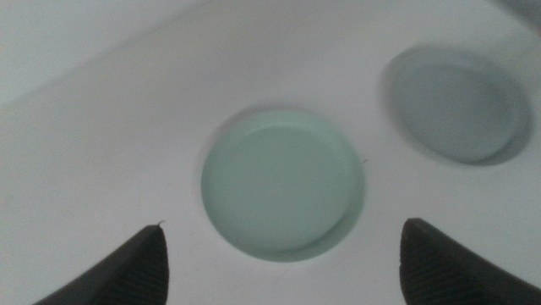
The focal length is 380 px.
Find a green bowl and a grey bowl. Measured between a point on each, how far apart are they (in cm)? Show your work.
Green bowl: at (283, 188), depth ≈ 44.8 cm
Grey bowl: at (461, 101), depth ≈ 52.3 cm
Gap in the image plane ≈ 26.8 cm
Depth gap = 52.3 − 44.8 = 7.5 cm
Straight-line distance = √(gap in the image plane² + depth gap²) = √(26.8² + 7.5²) = 27.8 cm
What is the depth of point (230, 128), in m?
0.476
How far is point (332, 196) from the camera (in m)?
0.444
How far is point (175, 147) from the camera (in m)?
0.477
